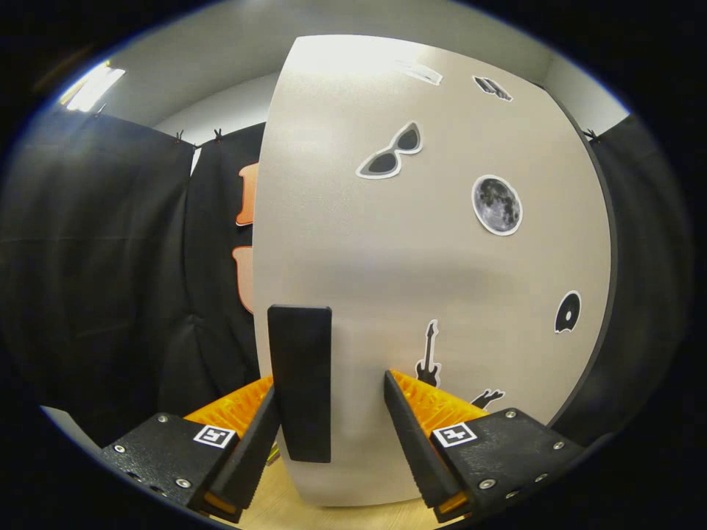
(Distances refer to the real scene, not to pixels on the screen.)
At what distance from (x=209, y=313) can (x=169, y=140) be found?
94.1 cm

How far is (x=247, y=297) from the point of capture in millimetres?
780

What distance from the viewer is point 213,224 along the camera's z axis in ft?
2.718

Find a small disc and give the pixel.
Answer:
[568,312]

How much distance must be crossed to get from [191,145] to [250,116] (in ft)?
1.129

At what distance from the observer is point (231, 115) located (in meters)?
0.861

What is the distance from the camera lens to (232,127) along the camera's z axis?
85.2 cm

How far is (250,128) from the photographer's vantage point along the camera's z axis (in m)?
0.824

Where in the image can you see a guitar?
(428, 355)

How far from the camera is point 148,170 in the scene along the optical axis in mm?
653

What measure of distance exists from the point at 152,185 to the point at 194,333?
29.19 inches

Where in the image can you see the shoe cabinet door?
(432, 280)

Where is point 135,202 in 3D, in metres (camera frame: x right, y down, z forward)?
(-0.838, -0.297, 0.622)

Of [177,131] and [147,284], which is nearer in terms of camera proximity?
[147,284]

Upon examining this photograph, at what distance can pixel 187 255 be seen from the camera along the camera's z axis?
83.9 cm

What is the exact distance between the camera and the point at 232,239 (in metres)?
0.803

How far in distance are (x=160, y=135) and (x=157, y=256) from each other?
0.658 meters

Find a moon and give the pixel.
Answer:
[496, 205]

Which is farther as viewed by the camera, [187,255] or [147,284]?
[187,255]

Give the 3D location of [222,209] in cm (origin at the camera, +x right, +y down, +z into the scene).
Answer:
(-50.4, -25.6, 82.2)
